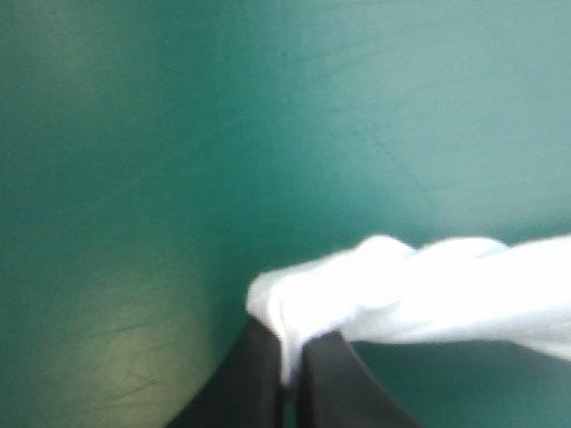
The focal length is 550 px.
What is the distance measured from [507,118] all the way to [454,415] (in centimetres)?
7.8

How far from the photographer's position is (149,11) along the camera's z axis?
0.16 m

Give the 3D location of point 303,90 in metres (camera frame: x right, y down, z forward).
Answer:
(0.005, -0.035, 0.154)

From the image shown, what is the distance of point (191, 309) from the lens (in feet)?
0.51

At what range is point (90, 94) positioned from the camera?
0.533ft

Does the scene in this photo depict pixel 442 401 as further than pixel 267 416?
Yes

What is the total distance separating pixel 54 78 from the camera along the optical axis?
0.17m

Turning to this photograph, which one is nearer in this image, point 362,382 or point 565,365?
point 362,382

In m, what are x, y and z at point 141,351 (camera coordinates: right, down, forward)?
(-0.040, 0.038, 0.156)

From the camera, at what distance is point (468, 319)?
12.8 centimetres

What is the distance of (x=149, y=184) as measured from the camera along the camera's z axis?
15.8 cm

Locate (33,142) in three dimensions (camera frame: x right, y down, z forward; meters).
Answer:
(-0.074, -0.021, 0.164)

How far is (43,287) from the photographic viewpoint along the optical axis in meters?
0.16

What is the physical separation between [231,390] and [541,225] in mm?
98

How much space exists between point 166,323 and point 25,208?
0.05 metres

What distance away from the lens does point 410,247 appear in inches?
5.75

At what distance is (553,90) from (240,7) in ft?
0.29

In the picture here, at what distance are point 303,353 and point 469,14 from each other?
10.5 cm

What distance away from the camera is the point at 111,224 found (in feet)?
0.52
